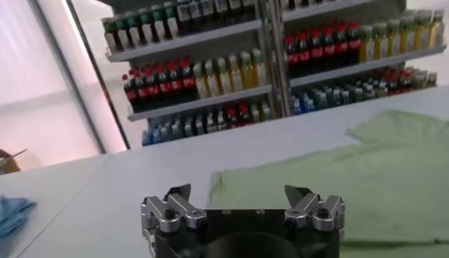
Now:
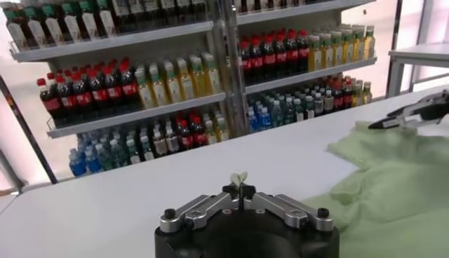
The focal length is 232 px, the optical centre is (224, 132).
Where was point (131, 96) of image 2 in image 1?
[190, 88]
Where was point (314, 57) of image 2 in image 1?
[366, 49]
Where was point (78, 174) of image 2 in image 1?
hidden
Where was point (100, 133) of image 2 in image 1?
[165, 119]
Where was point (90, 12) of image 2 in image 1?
[160, 20]
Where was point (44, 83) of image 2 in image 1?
[126, 78]
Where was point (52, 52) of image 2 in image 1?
[133, 54]
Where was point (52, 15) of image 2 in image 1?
[134, 25]
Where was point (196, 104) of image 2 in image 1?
[243, 95]
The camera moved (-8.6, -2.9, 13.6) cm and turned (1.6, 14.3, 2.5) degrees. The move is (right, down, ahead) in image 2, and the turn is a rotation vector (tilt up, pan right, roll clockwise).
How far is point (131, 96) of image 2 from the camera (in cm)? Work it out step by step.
In image 1: (190, 88)
Lens distortion: small
Without the rotation = (190, 88) rotated by (-1.6, -14.3, -2.5) degrees = (126, 95)
Disparity in x = 126 − 131 = -5 px, too small to triangulate
Depth by eye ≈ 115.7 cm
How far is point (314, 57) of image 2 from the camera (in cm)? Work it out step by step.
In image 1: (366, 49)
Lens distortion: small
Without the rotation = (366, 49) rotated by (-1.6, -14.3, -2.5) degrees = (292, 60)
Disparity in x = 292 − 314 = -22 px
Pixels from centre = 292 − 224 = 68 px
Depth = (focal length × move right − pixels from centre × move ahead) / disparity = (232 × (-8.6) − 68 × 13.6) / (-22) = (-1995.2 − 924.8) / (-22) = -2920 / (-22) = 132.7 cm
